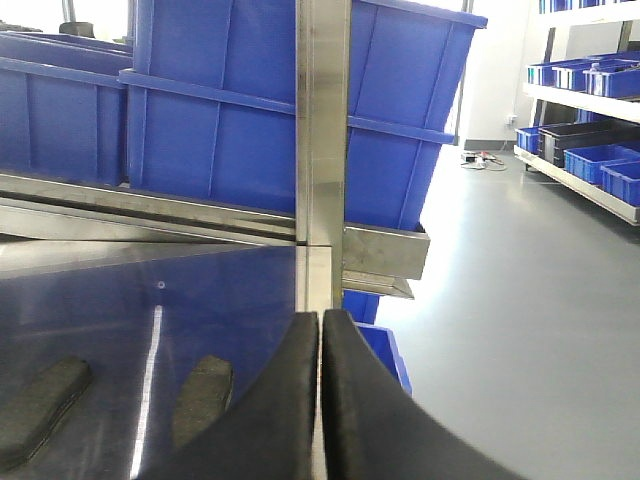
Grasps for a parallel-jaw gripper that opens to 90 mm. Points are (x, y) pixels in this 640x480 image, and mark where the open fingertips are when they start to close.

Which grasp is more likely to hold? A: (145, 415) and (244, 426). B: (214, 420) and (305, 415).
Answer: A

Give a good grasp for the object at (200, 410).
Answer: [[165, 401], [239, 406]]

